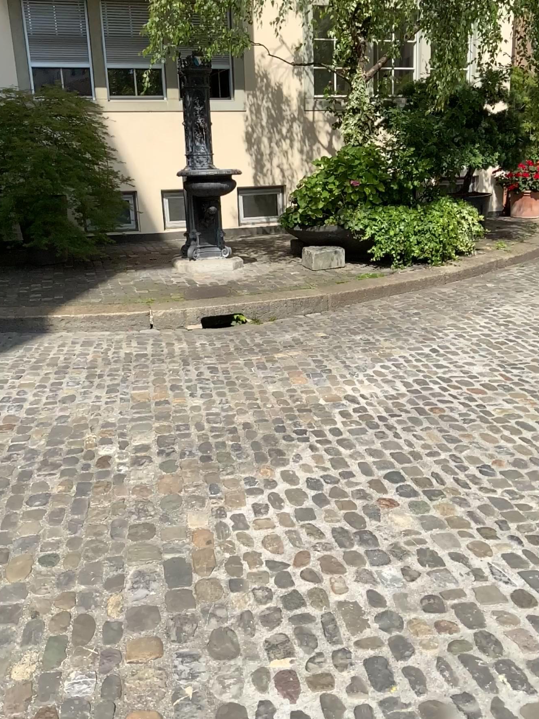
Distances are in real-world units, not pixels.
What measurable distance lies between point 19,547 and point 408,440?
1.72 meters

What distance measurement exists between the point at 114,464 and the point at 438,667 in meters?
1.64

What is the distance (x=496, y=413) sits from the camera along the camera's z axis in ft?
11.0

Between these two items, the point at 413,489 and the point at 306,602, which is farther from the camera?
the point at 413,489

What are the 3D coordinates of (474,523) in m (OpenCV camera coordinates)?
(0.75, 0.60, 2.37)

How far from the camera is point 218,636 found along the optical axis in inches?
72.5

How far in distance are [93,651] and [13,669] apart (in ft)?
0.67

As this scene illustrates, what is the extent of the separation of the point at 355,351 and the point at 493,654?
290 cm

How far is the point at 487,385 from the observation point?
12.4 feet

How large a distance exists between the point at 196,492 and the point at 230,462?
0.30 m

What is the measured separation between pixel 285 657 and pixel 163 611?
1.33 ft

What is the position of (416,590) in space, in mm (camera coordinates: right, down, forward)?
(458, 717, 2021)

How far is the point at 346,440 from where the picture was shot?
10.1ft

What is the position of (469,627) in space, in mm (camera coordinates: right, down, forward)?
(572, 768, 1867)

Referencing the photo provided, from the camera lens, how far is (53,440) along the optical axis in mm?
3139

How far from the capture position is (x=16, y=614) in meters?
1.95

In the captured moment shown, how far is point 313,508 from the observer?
2.50m

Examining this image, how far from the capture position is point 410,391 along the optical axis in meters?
3.69

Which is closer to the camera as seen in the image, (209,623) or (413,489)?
(209,623)

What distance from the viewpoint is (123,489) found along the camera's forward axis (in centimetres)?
266
